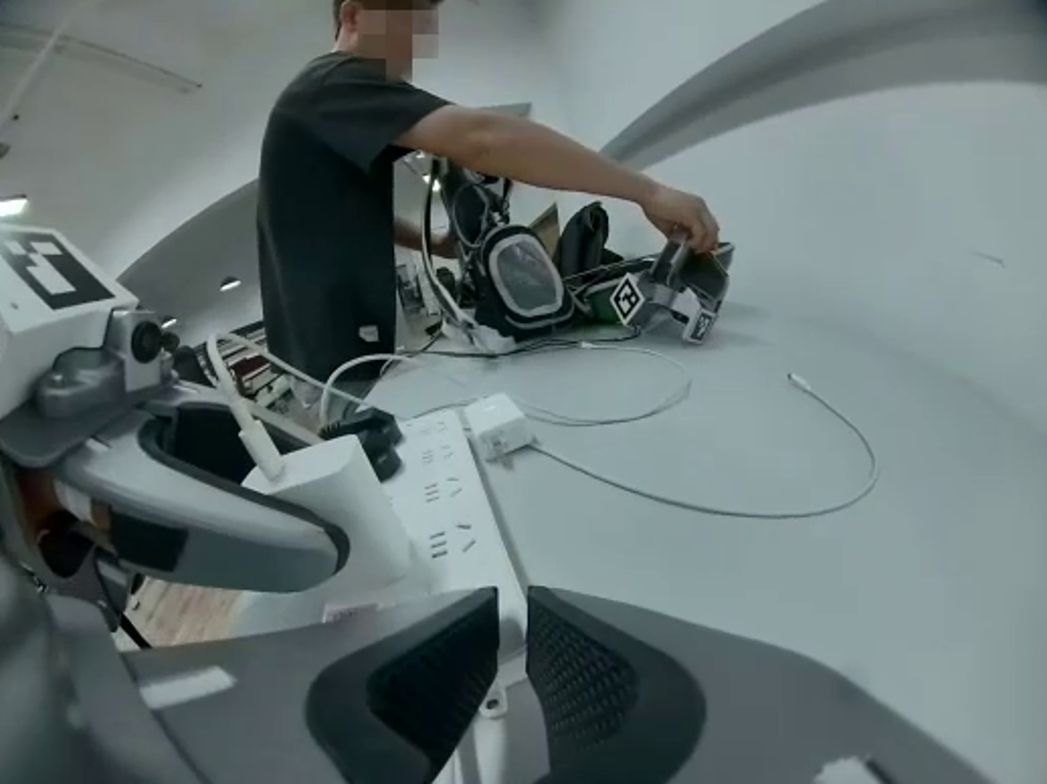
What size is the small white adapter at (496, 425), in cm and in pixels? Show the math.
Physical size ≈ 4.3 cm
Endpoints: (474, 436), (522, 414)
Size in the image = sqrt((522 - 474)^2 + (436 - 414)^2) = 53 px
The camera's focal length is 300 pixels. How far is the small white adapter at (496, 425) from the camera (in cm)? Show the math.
Distance from the camera = focal length * physical size / size in the image = 300 * 4.3 / 53 = 24.3 cm
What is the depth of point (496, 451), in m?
0.251
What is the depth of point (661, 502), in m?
0.189
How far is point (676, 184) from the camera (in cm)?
107.2
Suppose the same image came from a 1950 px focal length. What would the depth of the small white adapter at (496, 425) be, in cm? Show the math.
Distance from the camera = focal length * physical size / size in the image = 1950 * 4.3 / 53 = 158.2 cm
